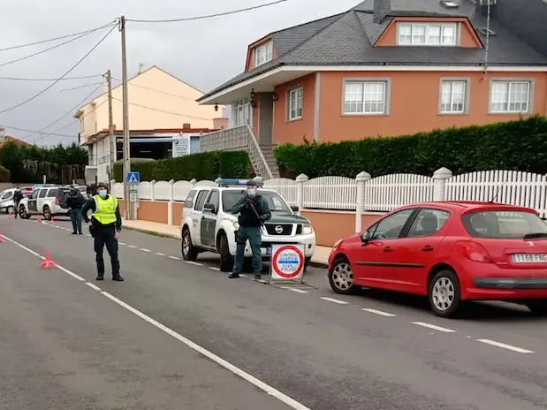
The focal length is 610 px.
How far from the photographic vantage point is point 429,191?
1413 cm

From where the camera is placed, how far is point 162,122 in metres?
59.3

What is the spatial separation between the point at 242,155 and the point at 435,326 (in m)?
18.4

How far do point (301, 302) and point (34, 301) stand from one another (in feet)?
13.4

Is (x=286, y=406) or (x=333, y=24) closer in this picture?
(x=286, y=406)

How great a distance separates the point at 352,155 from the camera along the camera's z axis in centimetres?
1792

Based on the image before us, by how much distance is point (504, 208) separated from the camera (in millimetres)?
8173

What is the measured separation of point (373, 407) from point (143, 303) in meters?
5.46

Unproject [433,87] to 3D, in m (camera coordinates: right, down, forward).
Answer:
(6.41, -4.73, 24.03)

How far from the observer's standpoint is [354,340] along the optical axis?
689 cm

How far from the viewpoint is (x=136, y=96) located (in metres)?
58.3

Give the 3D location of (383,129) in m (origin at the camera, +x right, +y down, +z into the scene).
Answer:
(4.42, -3.05, 24.36)

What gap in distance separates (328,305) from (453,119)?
17198 mm

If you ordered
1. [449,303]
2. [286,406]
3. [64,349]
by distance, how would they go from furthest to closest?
[449,303]
[64,349]
[286,406]

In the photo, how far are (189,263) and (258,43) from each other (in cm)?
1796

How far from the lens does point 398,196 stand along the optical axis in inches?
598

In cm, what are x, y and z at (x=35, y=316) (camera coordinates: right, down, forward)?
(-318, 150, 846)

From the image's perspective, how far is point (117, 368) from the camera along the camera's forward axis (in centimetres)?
591

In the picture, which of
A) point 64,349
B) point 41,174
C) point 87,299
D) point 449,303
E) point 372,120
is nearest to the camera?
point 64,349

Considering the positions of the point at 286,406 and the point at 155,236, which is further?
the point at 155,236

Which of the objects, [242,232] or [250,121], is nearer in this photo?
[242,232]

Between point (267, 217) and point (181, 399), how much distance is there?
23.1ft

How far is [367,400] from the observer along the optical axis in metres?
4.83
